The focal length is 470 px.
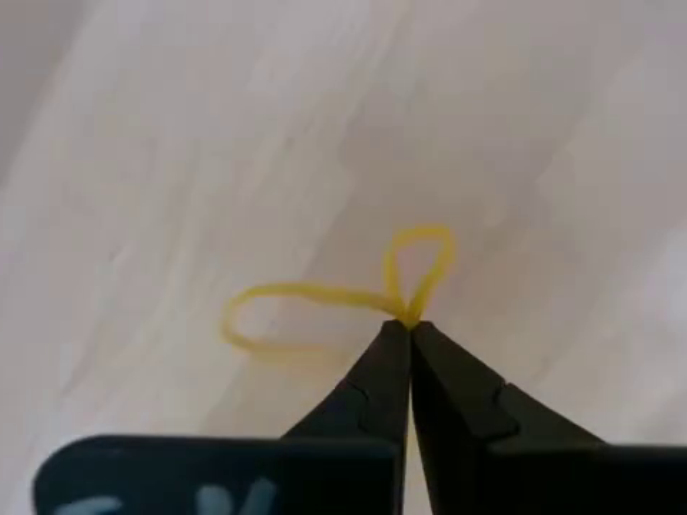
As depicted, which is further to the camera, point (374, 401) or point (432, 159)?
point (432, 159)

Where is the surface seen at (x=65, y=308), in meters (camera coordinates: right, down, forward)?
(-0.091, 0.017, 0.151)

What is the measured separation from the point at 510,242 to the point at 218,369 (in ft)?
0.347

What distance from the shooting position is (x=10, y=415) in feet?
0.524

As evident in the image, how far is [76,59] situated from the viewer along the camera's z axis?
133 mm

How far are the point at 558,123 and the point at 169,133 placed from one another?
0.118 meters

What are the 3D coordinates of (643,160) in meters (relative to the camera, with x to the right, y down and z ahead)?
(0.094, -0.030, 0.143)

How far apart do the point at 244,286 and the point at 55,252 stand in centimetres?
6.0

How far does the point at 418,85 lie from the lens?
0.137 m

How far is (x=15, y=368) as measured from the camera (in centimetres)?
15.6

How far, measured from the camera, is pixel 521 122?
0.140 meters

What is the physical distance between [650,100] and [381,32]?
0.277ft

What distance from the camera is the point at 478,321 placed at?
15.5 cm

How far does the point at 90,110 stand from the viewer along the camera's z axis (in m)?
0.137

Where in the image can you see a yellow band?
(317, 298)

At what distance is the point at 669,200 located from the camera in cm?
14.6

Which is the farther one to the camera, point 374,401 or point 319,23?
point 319,23
